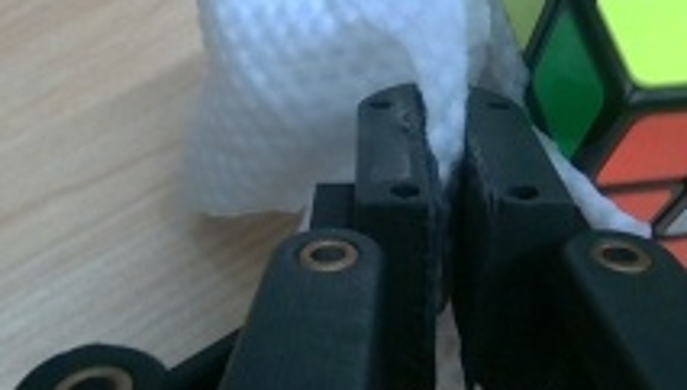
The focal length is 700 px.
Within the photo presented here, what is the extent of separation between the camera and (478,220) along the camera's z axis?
0.08m

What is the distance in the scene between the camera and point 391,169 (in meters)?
0.08

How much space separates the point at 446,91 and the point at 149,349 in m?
0.08

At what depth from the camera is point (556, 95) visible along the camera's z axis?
8.6 cm

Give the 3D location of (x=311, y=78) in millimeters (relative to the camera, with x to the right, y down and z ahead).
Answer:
(-4, -16, 96)

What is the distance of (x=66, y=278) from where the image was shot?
138mm

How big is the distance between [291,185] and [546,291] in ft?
0.15

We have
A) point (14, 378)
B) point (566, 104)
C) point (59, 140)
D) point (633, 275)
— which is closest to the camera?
point (633, 275)

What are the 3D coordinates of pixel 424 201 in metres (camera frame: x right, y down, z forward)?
(0.008, 0.001, 0.073)

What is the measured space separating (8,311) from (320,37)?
0.08m

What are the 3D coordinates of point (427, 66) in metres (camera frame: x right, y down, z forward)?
(0.011, -0.017, 0.091)

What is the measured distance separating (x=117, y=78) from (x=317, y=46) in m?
0.08

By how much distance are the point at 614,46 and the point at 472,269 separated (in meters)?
0.03

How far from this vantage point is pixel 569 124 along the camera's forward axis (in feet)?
0.28

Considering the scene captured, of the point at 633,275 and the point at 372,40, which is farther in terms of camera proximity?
the point at 372,40

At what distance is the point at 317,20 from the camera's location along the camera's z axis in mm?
96

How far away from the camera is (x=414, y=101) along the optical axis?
0.09 meters

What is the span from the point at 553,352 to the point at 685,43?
0.04 m

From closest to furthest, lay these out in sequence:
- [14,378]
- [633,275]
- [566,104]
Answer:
[633,275] < [566,104] < [14,378]

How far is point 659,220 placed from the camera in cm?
10.1

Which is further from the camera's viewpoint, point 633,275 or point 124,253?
point 124,253

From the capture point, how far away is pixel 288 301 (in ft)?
0.21
